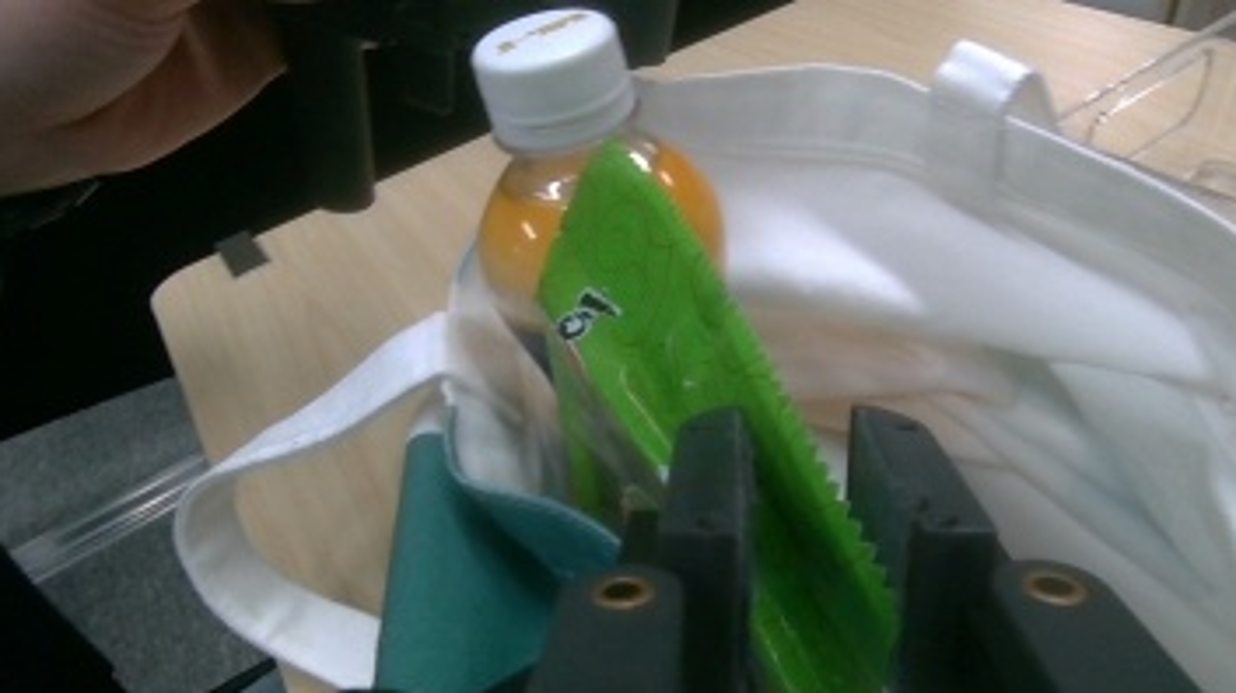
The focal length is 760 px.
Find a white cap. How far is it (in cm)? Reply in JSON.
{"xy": [554, 82], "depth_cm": 14.7}
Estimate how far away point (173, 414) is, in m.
1.370
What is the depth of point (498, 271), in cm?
17.5
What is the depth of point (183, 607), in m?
1.104
